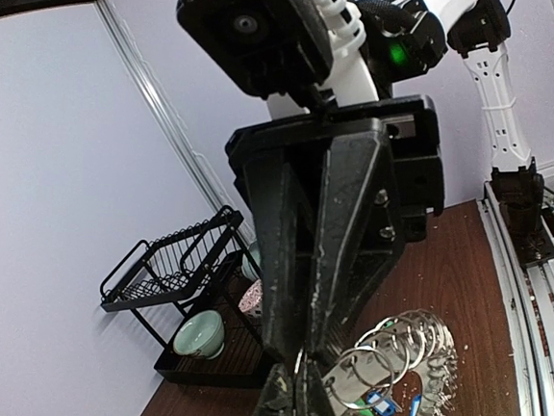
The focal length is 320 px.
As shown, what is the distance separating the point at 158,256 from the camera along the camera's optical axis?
71.4 centimetres

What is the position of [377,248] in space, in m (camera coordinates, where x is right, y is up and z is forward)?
(0.044, -0.018, 0.136)

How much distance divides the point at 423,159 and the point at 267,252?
2.92 inches

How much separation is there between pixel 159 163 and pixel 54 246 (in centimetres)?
38.1

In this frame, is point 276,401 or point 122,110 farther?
point 122,110

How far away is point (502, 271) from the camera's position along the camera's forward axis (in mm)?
443

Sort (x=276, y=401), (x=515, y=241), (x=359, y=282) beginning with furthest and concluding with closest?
1. (x=515, y=241)
2. (x=359, y=282)
3. (x=276, y=401)

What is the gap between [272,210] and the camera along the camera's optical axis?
0.388 feet

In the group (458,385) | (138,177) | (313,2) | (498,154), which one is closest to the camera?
(313,2)

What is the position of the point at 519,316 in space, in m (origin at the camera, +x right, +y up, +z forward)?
(0.348, -0.156, 0.357)

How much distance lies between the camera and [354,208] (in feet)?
0.34

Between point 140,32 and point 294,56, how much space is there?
912 mm

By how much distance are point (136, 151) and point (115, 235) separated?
23.8 centimetres

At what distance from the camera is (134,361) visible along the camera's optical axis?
61.9 cm

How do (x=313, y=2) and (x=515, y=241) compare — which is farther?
(x=515, y=241)

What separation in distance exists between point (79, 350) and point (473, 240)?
81.3 cm

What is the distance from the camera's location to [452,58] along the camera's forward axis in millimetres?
553

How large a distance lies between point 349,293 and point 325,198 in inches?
1.58

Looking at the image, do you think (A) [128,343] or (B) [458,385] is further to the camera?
(A) [128,343]

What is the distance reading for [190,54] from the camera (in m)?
0.77

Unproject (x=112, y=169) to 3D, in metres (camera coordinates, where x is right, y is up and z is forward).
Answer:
(-0.405, 0.093, 0.722)

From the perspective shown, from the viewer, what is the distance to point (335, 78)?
0.13 metres

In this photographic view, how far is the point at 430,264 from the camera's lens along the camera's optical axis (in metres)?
0.56
